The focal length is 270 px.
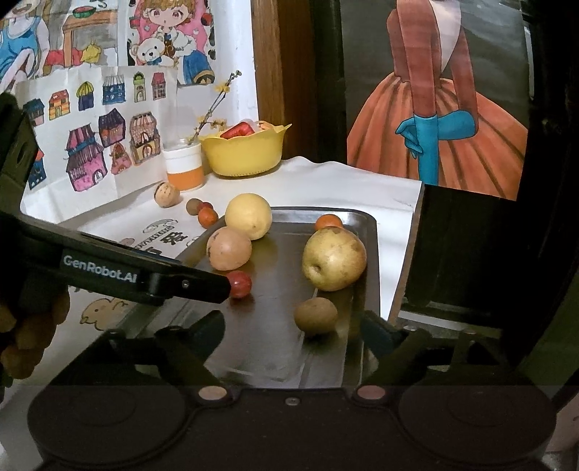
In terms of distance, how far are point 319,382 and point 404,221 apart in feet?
0.82

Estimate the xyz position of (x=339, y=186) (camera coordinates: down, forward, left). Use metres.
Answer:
(-0.118, 0.490, -0.088)

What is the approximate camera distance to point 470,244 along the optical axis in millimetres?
789

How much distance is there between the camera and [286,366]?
0.16 meters

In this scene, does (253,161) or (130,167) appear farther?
(253,161)

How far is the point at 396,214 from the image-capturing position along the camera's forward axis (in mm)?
344

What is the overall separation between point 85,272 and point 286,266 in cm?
19.9

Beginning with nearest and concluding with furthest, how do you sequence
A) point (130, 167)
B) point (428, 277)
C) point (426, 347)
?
point (426, 347) → point (130, 167) → point (428, 277)

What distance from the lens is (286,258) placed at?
0.930 ft

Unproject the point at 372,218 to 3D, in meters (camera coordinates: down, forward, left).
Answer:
(-0.039, 0.327, -0.099)

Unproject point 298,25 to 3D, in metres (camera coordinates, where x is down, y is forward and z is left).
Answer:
(-0.649, 0.587, -0.018)

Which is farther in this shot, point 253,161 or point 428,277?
point 428,277

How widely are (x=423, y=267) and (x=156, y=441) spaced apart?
1.02 metres

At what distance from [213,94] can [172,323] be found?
1.985 ft

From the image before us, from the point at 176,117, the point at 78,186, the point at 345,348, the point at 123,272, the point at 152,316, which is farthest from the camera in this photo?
the point at 176,117

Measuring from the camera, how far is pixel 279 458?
37 mm

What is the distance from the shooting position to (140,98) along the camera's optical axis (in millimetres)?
414

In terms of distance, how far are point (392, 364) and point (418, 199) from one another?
0.42 metres

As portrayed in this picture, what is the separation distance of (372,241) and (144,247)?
0.29 m

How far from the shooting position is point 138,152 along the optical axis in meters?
0.45

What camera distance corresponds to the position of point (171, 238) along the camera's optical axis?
347mm

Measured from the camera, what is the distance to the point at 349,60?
668 mm

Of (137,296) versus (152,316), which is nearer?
(137,296)
